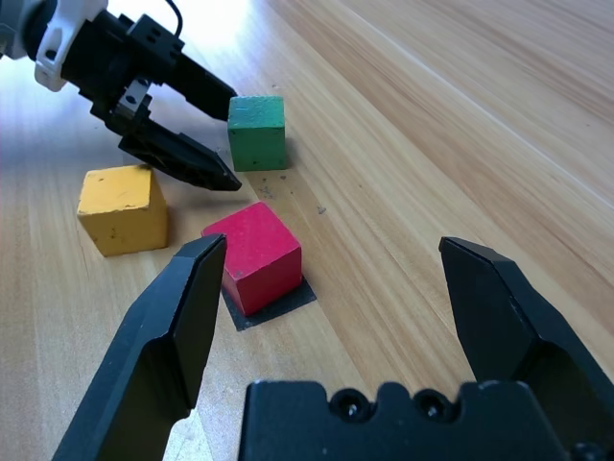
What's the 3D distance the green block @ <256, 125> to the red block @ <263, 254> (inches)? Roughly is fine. They're about 4 inches apart.
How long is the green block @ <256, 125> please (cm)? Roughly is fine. My estimate is 6 centimeters.
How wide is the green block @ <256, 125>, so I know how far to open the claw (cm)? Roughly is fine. 4 centimeters
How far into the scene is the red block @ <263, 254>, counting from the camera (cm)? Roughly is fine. The red block @ <263, 254> sits about 20 centimeters away.
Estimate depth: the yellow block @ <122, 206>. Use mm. 222 millimeters or so.
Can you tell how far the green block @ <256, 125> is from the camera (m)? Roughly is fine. The depth is 0.27 meters.
